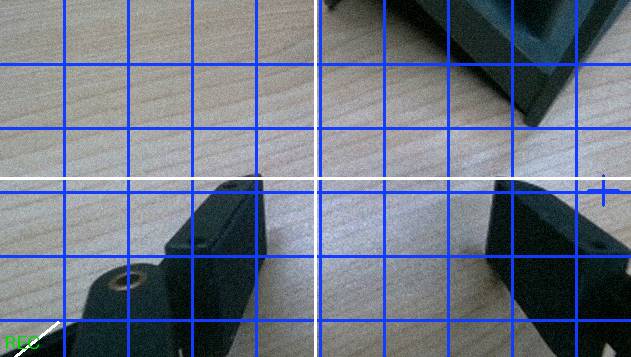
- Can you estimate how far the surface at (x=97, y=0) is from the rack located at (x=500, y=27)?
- 15.6 cm
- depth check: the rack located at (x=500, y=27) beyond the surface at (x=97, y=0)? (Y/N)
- N
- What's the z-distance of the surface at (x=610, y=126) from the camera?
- 12.6 cm
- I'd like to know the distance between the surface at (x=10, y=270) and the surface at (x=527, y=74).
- 16.0 cm
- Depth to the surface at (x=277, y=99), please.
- 13.7 cm
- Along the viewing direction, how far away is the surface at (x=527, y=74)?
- 11.9 cm
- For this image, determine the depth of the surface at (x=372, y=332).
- 9.9 cm
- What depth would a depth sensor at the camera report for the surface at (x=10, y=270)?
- 11.0 cm
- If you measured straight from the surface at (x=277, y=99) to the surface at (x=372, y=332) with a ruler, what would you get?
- 8.2 cm
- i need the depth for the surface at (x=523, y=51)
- 11.6 cm
